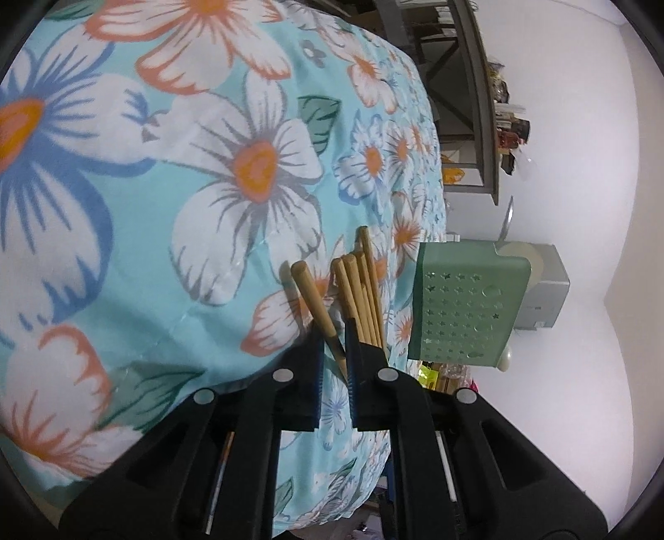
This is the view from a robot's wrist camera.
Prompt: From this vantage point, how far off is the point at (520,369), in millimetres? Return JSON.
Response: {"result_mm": 1701}

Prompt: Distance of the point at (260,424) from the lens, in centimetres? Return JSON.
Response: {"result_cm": 5.4}

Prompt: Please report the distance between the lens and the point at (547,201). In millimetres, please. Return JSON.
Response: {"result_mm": 1730}

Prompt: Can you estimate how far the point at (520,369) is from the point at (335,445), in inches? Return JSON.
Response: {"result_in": 96.2}

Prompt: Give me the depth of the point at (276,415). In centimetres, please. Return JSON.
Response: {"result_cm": 6.1}

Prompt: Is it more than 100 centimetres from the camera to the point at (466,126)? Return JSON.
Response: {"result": true}

